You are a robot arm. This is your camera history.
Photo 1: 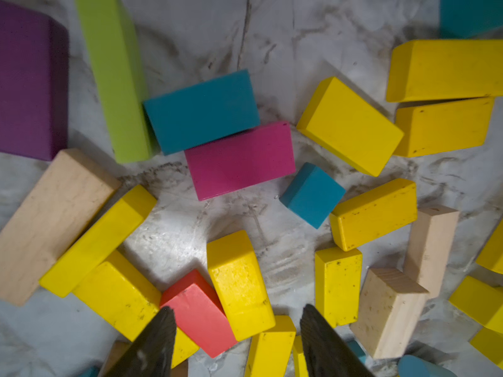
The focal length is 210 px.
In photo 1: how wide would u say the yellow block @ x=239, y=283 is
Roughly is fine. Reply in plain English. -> For the yellow block @ x=239, y=283, the width is 3 centimeters.
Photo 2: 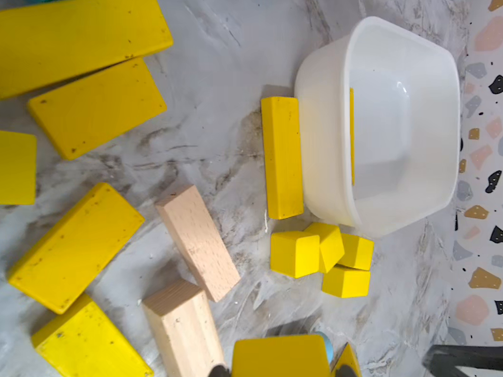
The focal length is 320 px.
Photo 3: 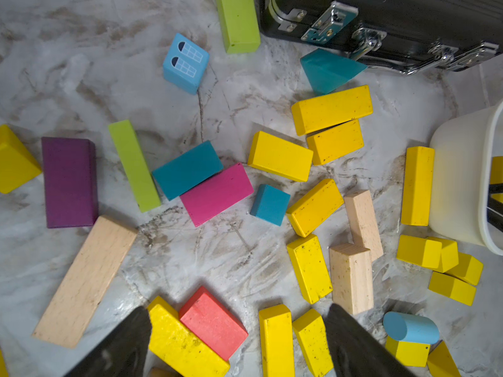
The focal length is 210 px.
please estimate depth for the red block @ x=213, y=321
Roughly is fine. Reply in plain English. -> From where the picture was taken, the red block @ x=213, y=321 is about 18 centimeters away.
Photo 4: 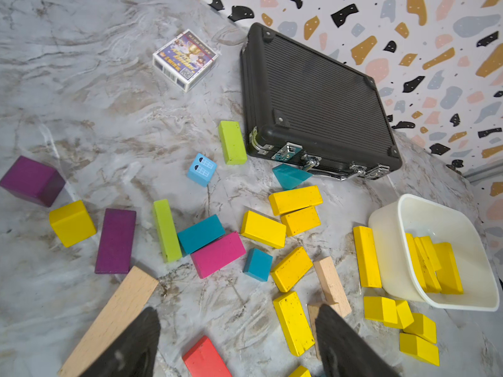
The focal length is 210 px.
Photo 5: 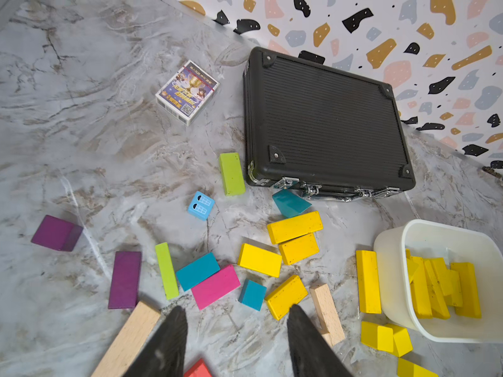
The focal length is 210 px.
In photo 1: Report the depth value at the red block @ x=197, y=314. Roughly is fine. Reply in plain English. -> The depth of the red block @ x=197, y=314 is 14 centimeters.
